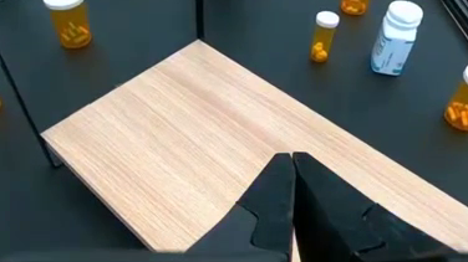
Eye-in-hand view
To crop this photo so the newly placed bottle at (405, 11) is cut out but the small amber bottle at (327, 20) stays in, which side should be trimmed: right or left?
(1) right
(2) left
(1)
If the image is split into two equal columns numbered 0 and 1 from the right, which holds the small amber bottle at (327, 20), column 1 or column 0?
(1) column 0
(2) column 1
(1)
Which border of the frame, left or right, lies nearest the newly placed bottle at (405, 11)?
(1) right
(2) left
(1)
